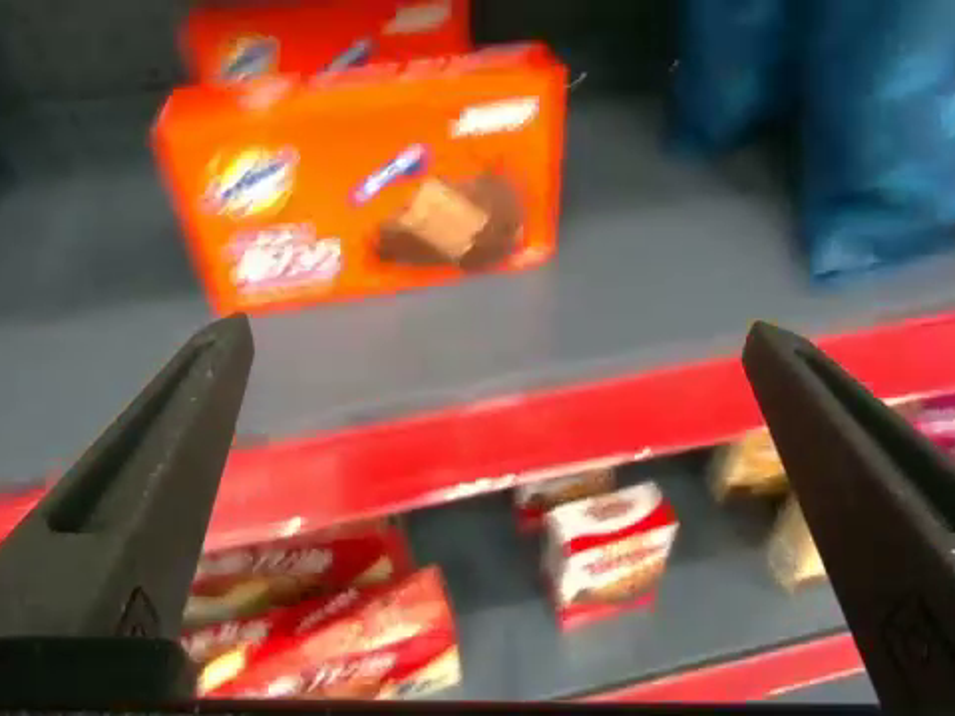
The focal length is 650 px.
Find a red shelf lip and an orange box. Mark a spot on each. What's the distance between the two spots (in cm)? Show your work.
Red shelf lip: pixel (373, 470), depth: about 28.5 cm
Orange box: pixel (365, 179), depth: about 30.1 cm
Offset in the image plane: about 13.2 cm
Depth offset = 30.1 - 28.5 = 1.6 cm
Straight-line distance = sqrt(offset in the image plane^2 + depth offset^2) = sqrt(13.2^2 + 1.6^2) = 13.3 cm
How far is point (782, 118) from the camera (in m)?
0.420
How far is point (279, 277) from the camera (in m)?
0.326
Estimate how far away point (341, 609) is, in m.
0.530
